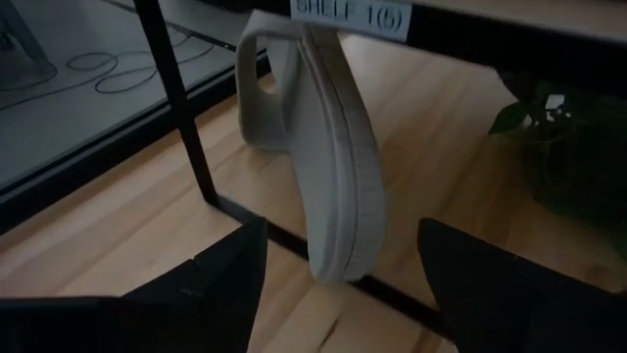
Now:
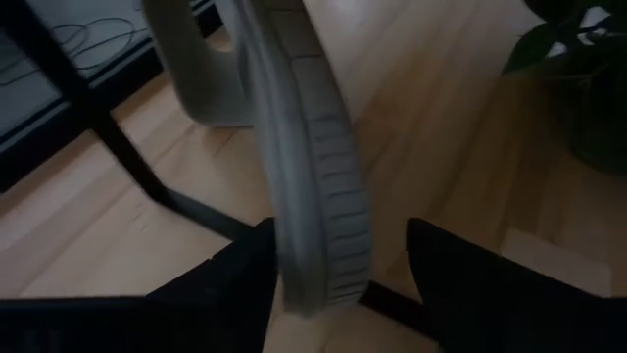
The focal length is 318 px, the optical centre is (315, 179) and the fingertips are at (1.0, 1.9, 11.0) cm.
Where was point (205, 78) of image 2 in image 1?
[260, 112]
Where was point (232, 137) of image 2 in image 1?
[273, 160]
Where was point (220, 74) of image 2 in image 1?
[268, 110]
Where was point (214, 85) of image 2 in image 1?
[262, 117]
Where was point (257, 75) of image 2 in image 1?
[314, 112]
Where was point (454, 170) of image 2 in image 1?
[445, 201]
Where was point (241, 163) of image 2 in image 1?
[278, 180]
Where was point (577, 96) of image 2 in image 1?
[538, 157]
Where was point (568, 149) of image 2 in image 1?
[532, 195]
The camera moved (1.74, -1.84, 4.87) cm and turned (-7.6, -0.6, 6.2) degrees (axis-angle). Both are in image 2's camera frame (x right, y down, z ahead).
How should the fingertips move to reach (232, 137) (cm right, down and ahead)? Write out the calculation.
Same point in image 1: (273, 160)
Lens distortion: small
Corrected for the turn = (273, 160) rotated by (7.6, 0.6, -6.2) degrees = (272, 122)
Disparity in x = 272 - 232 = 40 px
Pixels from centre = 272 - 315 = -43 px
Depth = (focal length * move right - pixels from centre * move ahead) / disparity = (318 * 1.74 - (-43) * 4.87) / 40 = (553.32 - (-209.41)) / 40 = 762.73 / 40 = 19.1 cm
Right of the camera = (x - centre x) * depth / focal length = (232 - 315) * 19.1 / 318 = -5.0 cm
Down from the camera = (y - centre y) * depth / focal length = (137 - 179) * 19.1 / 318 = -2.5 cm
Offset = (right, down, depth) - fingertips = (-5.0, -2.5, 19.1) - (1.0, 1.9, 11.0) = (-6.0, -4.4, 8.1) cm
Would the fingertips close on that exact spot? no
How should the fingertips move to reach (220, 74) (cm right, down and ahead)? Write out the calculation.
Same point in image 1: (268, 110)
Lens distortion: small
Corrected for the turn = (268, 110) rotated by (7.6, 0.6, -6.2) degrees = (260, 70)
Disparity in x = 260 - 220 = 40 px
Pixels from centre = 260 - 315 = -55 px
Depth = (focal length * move right - pixels from centre * move ahead) / disparity = (318 * 1.74 - (-55) * 4.87) / 40 = (553.32 - (-267.85)) / 40 = 821.17 / 40 = 20.5 cm
Right of the camera = (x - centre x) * depth / focal length = (220 - 315) * 20.5 / 318 = -6.1 cm
Down from the camera = (y - centre y) * depth / focal length = (74 - 179) * 20.5 / 318 = -6.8 cm
Offset = (right, down, depth) - fingertips = (-6.1, -6.8, 20.5) - (1.0, 1.9, 11.0) = (-7.1, -8.7, 9.5) cm
Would the fingertips close on that exact spot? no
